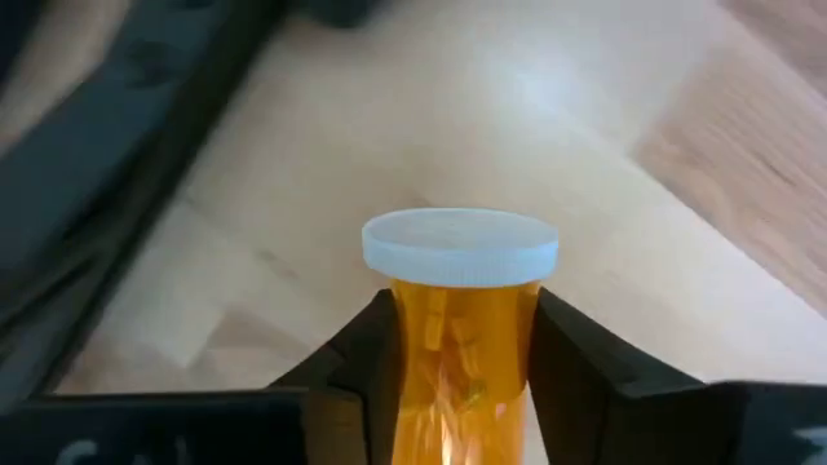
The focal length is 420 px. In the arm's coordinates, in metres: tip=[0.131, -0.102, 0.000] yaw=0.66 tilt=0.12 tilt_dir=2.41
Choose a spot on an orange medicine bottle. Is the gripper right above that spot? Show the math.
Orange medicine bottle: pixel (455, 349)
Spot straight below the gripper: (456, 309)
Error right in the image ≈ -0.001 m
Error up in the image ≈ 0.000 m
Image right, in the arm's axes = (cos(yaw), sin(yaw)) = (cos(0.66), sin(0.66)) = (0.790, 0.613)
Image up, in the arm's axes = (-sin(yaw), cos(yaw)) = (-0.613, 0.790)
Move = error right × image right + error up × image up = -0.001 × (0.790, 0.613) + 0.000 × (-0.613, 0.790) = (-0.001, -0.001) m
Target = tip + move = (0.131, -0.102) + (-0.001, -0.001) = (0.130, -0.103) m
Length of the move = √((-0.001)² + (-0.001)²) = 0.001 m
Lined up (within 0.02 m)? 0.001 < 0.02, so yes
